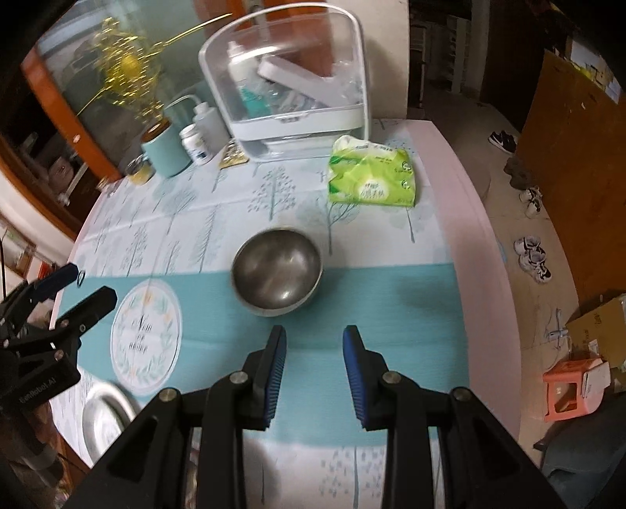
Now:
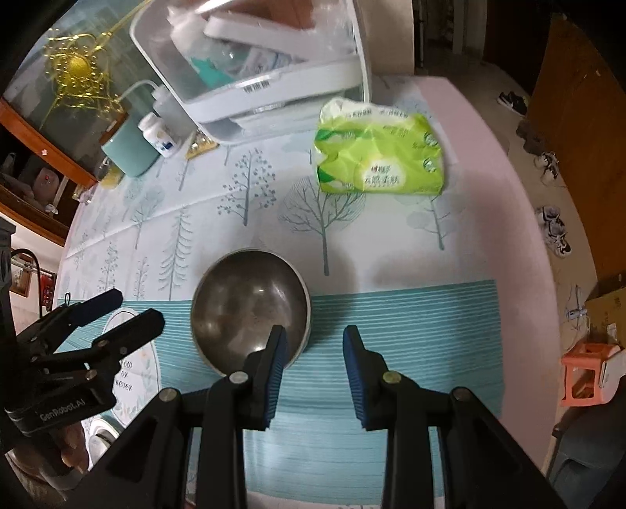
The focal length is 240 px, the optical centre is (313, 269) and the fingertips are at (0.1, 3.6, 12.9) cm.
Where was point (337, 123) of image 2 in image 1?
[345, 153]
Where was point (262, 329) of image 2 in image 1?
[285, 285]
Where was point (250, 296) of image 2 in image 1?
[276, 262]
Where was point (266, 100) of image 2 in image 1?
[295, 131]
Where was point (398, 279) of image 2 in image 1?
[381, 261]
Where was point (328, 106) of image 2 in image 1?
[339, 140]
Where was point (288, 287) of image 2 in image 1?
[306, 255]
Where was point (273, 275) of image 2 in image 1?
[298, 249]
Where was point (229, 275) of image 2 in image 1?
[262, 246]
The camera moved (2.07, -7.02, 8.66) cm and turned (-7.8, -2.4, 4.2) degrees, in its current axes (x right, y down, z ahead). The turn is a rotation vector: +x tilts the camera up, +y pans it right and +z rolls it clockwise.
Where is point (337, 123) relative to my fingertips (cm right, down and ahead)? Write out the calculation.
Same point in image 1: (345, 153)
Lens distortion: too large to triangulate
Depth ≈ 20.0 cm
Right of the camera ≈ 2.3 cm
Down from the camera ≈ -14.1 cm
From the fingertips = (right, down, depth) − fingertips = (2.3, -14.1, 20.0) − (0.1, 3.6, 12.9) = (2.2, -17.7, 7.1) cm
Between the fingers? no
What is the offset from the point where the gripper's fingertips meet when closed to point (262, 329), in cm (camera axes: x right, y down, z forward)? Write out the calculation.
Same point in image 1: (285, 285)
Lens distortion: small
Corrected for the turn = (285, 285) rotated by (7.8, 2.4, -4.2) degrees = (295, 254)
Shift in y = 254 − 329 = -75 px
Pixels from centre = 254 − 269 = -15 px
Depth = (focal length × move down − pixels from centre × move ahead) / shift = (240 × (-7.02) − (-15) × 8.66) / (-75) = (-1684.8 − (-129.9)) / (-75) = -1554.9 / (-75) = 20.7 cm
Right of the camera ≈ -4.6 cm
Down from the camera ≈ 5.3 cm
From the fingertips = (right, down, depth) − fingertips = (-4.6, 5.3, 20.7) − (0.1, 3.6, 12.9) = (-4.7, 1.7, 7.8) cm
Between the fingers? no
